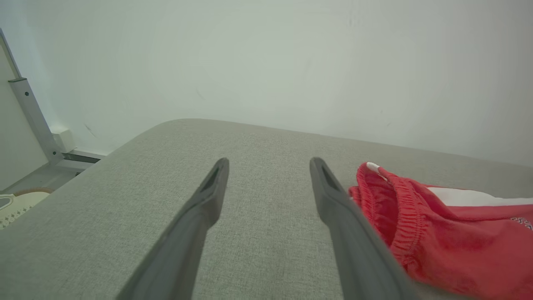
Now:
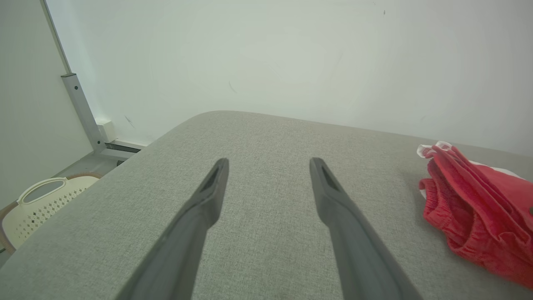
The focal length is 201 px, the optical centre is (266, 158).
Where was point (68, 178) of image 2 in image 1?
[16, 195]
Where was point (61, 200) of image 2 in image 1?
[7, 219]
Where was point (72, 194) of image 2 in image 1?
[21, 212]
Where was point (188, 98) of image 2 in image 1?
[152, 104]
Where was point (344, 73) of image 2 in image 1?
[312, 81]
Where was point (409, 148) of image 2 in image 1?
[374, 157]
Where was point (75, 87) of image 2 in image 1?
[26, 93]
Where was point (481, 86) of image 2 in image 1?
[440, 93]
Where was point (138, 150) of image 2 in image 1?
[98, 160]
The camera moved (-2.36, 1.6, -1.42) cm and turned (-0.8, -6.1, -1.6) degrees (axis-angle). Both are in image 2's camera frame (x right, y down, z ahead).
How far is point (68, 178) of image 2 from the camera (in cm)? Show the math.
Match in image 1: (16, 195)
Lens distortion: too large to triangulate
Depth ≈ 58.4 cm
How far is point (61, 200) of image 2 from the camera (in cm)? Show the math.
Match in image 1: (7, 219)
Lens distortion: too large to triangulate
Depth ≈ 54.4 cm
